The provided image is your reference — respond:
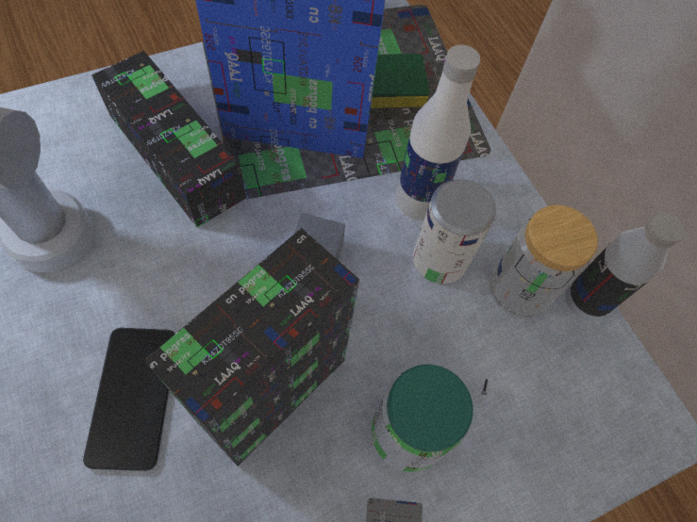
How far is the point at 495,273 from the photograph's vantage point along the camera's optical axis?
0.647 metres

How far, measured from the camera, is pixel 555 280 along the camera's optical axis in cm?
56.3

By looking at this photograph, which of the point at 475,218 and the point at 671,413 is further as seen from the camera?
the point at 671,413

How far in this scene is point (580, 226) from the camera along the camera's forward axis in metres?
0.560

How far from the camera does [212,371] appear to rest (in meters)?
0.399

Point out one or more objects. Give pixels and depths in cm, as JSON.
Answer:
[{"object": "bottle", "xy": [623, 268], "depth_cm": 56.0}, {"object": "can", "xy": [453, 230], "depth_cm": 56.6}, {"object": "box", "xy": [171, 138], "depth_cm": 65.4}]

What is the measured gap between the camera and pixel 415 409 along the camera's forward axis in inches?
18.93

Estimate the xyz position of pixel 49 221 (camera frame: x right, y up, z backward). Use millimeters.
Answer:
(-313, 41, -610)

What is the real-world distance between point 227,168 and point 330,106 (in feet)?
0.454

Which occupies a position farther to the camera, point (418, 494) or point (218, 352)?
point (418, 494)

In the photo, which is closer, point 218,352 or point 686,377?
point 218,352

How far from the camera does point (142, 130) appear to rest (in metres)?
0.656

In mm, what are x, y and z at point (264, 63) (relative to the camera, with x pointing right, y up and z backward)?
(-90, 211, -624)

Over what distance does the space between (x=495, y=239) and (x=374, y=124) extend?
0.222m

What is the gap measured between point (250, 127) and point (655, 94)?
2.194 ft

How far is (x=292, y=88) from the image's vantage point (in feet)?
2.136

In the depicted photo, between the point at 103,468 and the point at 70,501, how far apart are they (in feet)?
0.132

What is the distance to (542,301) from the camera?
609 mm
